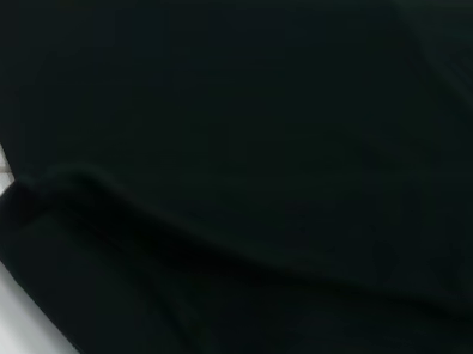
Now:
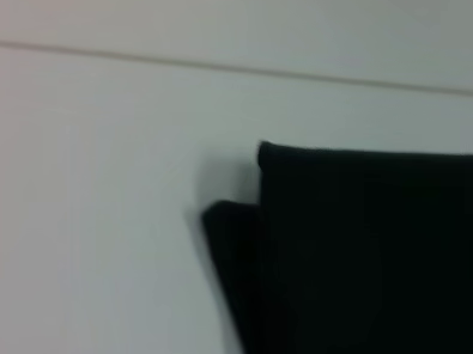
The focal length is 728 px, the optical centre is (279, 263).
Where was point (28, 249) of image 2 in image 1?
out of view
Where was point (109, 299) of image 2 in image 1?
out of view
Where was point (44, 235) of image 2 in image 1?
out of view
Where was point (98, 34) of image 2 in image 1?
out of view
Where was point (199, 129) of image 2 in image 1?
out of view
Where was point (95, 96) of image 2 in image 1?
out of view
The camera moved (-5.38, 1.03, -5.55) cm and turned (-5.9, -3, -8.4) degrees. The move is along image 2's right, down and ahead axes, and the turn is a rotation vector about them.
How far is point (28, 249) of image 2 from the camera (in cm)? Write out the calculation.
Match in image 1: out of view, so can't triangulate
Depth ≈ 25.4 cm
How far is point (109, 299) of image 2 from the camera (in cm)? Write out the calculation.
Match in image 1: out of view, so can't triangulate
Depth ≈ 25.4 cm
